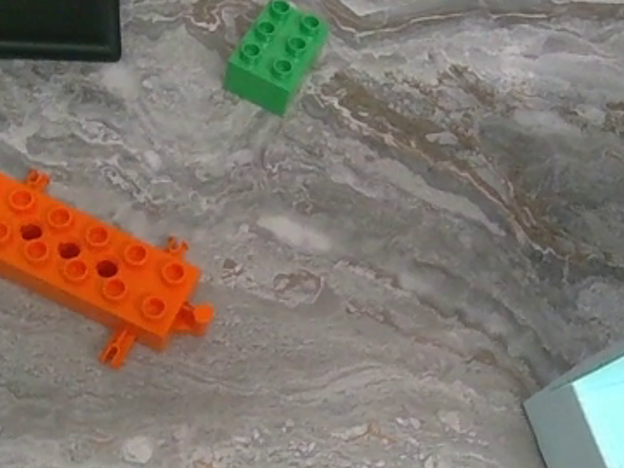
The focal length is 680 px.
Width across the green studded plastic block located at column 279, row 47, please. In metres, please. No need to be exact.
0.03m

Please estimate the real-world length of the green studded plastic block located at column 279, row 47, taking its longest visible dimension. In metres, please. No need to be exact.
0.05m

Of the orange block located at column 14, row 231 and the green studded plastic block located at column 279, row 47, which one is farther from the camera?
The green studded plastic block

